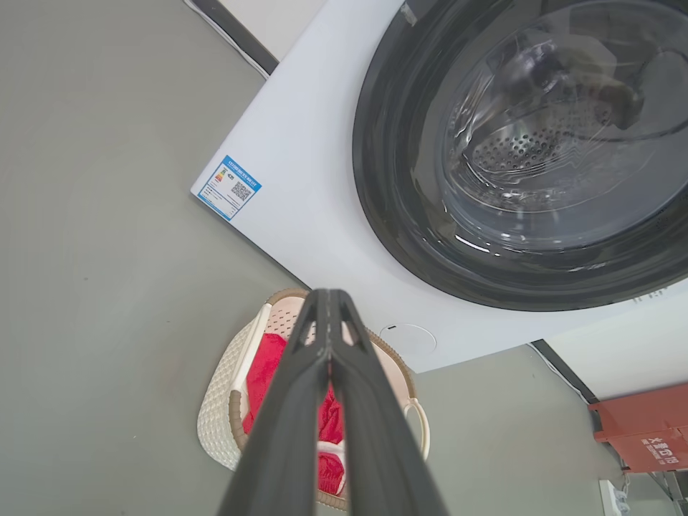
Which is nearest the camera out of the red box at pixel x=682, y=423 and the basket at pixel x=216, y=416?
The basket
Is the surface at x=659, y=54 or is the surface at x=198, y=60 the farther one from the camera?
The surface at x=198, y=60
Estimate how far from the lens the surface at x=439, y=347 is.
70.4 cm
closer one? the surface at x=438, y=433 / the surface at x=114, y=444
The surface at x=114, y=444
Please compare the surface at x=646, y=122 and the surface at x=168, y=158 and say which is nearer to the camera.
The surface at x=646, y=122
